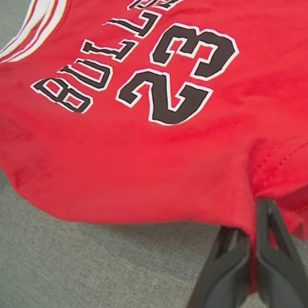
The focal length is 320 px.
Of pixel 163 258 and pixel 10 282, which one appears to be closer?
pixel 163 258

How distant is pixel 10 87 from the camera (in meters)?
0.321

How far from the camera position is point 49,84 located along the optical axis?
0.310 m

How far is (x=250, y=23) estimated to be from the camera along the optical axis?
0.245 m

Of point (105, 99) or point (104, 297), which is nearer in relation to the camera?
point (104, 297)

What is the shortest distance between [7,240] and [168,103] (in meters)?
0.162

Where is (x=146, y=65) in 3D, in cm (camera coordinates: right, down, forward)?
(-0.4, -7.0, 27.3)

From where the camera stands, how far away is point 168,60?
26.4cm

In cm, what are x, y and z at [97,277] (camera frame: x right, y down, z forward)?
(-3.6, 8.0, 21.9)

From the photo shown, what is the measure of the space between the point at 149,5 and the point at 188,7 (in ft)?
0.135

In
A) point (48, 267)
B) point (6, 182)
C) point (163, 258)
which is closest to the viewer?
point (163, 258)

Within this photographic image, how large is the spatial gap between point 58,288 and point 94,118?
12.4 cm

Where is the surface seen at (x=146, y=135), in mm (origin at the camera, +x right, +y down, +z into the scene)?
(-4, -13, 237)

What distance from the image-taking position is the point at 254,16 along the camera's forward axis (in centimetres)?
24.8

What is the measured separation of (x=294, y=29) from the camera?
22.3 cm

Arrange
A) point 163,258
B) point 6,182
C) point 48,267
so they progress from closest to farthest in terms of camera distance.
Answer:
point 163,258
point 48,267
point 6,182

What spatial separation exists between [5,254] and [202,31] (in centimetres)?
22.8

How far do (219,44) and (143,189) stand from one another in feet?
0.411

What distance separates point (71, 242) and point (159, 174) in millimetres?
81

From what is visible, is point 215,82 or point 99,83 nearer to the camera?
point 215,82

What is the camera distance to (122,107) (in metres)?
0.261

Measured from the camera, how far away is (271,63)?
0.707ft

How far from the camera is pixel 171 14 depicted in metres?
0.288
